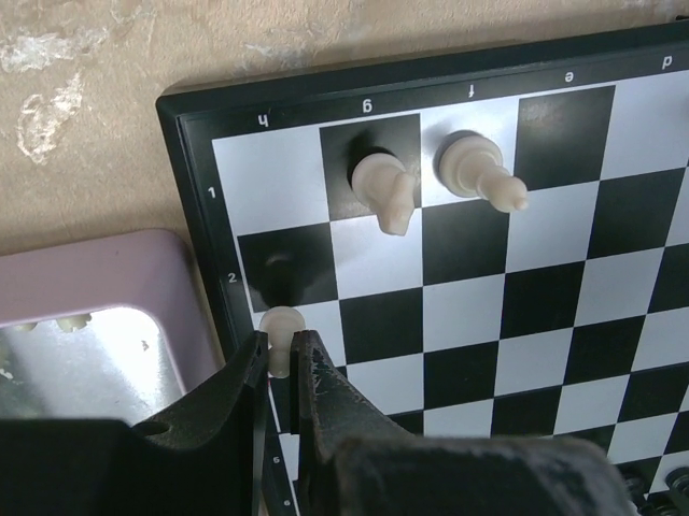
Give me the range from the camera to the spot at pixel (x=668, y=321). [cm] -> 20.3 centimeters
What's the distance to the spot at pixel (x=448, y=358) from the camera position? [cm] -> 19.3 centimeters
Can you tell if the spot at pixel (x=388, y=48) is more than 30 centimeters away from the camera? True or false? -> false
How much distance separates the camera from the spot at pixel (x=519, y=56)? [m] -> 0.142 meters
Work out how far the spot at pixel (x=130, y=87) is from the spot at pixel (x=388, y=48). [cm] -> 8.3 centimeters
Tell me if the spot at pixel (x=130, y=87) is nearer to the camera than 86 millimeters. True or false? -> false
